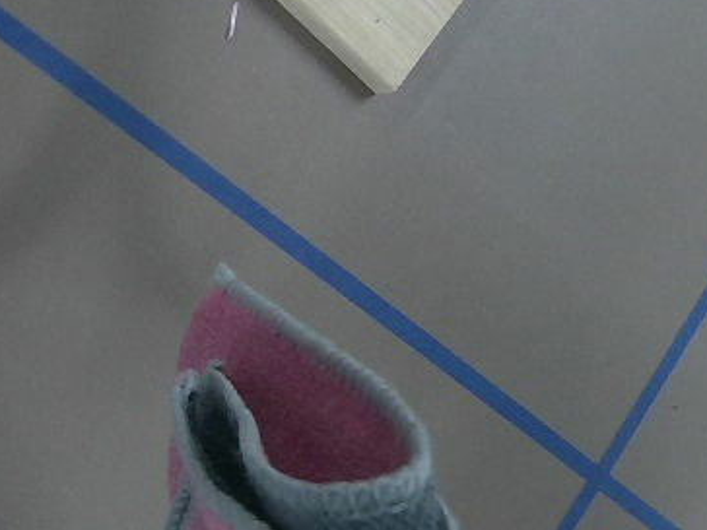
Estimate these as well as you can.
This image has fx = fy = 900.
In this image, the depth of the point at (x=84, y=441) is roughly 14.3 in.
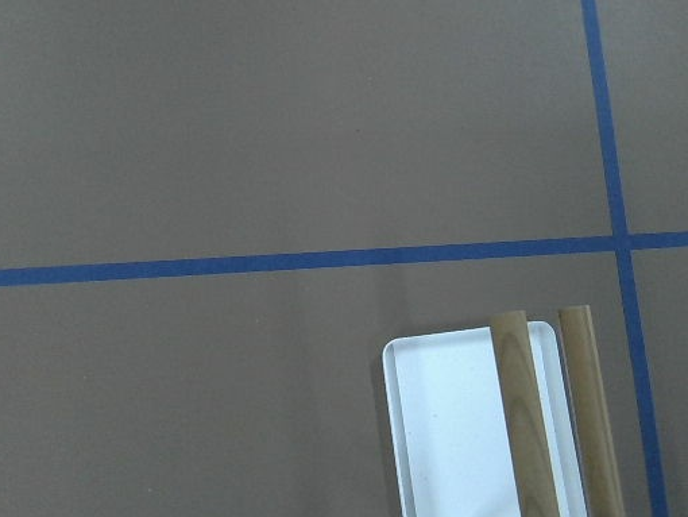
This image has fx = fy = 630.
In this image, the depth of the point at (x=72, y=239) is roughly 14.8 in.
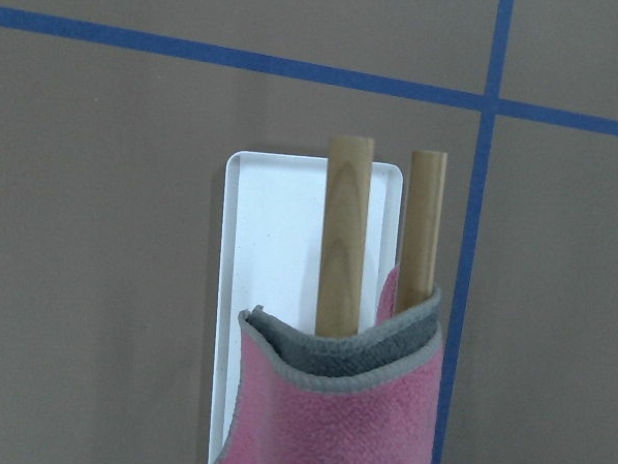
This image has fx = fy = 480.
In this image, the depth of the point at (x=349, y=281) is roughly 6.1 in.
